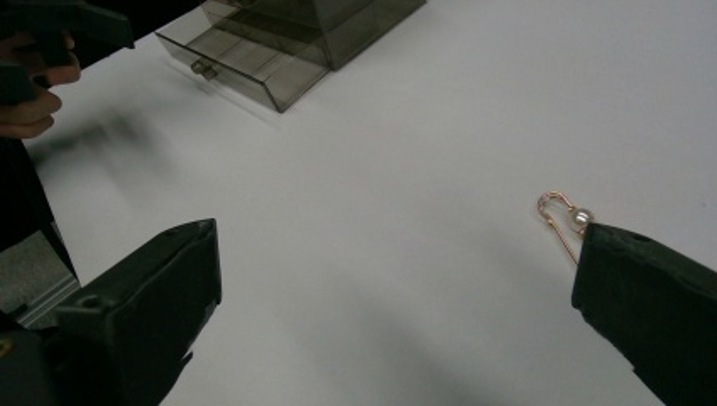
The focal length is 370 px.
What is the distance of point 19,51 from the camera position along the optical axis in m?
0.297

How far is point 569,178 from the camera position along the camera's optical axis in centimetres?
19.5

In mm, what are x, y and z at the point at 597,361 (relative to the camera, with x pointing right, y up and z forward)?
(93, -62, 142)

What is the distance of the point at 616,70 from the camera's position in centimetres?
23.3

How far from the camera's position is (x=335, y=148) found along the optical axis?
0.261 meters

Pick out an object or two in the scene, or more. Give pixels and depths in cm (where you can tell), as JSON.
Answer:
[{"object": "pulled-out drawer", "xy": [246, 65]}, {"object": "small knob", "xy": [202, 68], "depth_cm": 36.4}, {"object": "clip", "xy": [562, 217], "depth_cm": 18.3}]

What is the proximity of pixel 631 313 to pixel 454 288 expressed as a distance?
10.1 cm

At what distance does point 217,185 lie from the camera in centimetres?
27.1

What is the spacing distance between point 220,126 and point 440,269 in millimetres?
233

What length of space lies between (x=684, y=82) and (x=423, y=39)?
0.604ft

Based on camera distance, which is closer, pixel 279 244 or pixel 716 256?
pixel 716 256

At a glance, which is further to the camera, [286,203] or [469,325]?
[286,203]

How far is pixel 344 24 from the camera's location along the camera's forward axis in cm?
30.8

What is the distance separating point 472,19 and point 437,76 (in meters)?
0.083

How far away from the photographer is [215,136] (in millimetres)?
312

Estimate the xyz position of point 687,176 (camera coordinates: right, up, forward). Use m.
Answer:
(0.160, 0.013, 0.178)

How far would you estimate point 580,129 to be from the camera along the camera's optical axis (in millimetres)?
213

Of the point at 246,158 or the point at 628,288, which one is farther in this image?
the point at 246,158
